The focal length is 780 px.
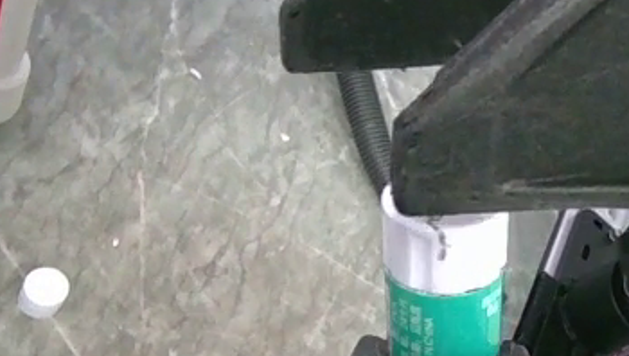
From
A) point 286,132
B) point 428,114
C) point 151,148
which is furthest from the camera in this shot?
point 286,132

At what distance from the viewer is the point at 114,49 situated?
1.683 ft

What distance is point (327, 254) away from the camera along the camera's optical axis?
0.510 metres

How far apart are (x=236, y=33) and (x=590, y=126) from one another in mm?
474

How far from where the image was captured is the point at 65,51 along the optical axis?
49.9 centimetres

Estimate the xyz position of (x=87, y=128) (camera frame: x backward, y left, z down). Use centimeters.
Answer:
(-48.2, 12.4, -2.6)

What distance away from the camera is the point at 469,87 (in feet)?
0.320

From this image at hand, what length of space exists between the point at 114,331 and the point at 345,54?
0.327m

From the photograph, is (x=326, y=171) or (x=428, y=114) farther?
(x=326, y=171)

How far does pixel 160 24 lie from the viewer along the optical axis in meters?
0.536

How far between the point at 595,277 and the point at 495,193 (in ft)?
1.541

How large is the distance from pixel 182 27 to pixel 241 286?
0.581ft

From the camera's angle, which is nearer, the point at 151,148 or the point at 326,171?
the point at 151,148

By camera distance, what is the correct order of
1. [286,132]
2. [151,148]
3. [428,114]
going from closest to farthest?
1. [428,114]
2. [151,148]
3. [286,132]

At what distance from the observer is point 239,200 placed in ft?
1.644

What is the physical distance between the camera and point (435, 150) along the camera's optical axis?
101 millimetres

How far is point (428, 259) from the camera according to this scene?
114 mm

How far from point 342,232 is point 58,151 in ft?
0.564

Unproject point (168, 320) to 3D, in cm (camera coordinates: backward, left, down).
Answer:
(-44.8, 7.8, 7.9)

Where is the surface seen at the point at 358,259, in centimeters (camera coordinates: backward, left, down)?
(-51.8, -3.0, 5.4)

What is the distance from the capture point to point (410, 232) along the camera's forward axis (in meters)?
0.113

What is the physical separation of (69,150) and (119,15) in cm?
10.2

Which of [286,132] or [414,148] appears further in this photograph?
[286,132]
